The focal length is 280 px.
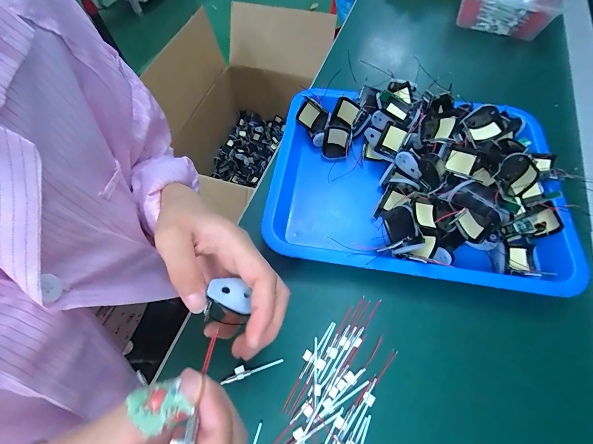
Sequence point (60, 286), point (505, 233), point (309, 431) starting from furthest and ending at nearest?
point (505, 233), point (309, 431), point (60, 286)

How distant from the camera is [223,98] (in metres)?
1.124

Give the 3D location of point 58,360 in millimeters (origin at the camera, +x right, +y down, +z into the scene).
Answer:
(-170, 99, 197)

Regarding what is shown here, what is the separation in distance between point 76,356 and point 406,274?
0.291m

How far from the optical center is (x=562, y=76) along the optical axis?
0.471 metres

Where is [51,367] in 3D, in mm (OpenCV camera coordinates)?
(-169, 100, 191)

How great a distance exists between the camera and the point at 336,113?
377 mm

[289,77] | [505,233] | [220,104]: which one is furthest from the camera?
[220,104]

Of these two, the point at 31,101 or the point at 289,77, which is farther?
the point at 289,77

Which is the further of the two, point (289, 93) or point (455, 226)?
point (289, 93)

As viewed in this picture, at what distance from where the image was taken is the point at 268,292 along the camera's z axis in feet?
0.565

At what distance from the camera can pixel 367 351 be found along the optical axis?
0.269m

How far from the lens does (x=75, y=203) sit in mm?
211

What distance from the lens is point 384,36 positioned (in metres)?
0.681

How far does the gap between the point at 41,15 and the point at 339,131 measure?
283 millimetres

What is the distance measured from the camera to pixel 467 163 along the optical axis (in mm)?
309

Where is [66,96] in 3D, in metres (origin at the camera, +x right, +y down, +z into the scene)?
(-0.167, -0.091, 0.201)

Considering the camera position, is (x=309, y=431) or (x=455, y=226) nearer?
(x=309, y=431)

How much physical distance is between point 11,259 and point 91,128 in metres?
0.113

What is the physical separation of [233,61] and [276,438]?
42.70 inches

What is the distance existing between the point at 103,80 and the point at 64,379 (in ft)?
0.779

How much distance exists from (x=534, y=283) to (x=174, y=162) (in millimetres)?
395

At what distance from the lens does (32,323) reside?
0.597ft
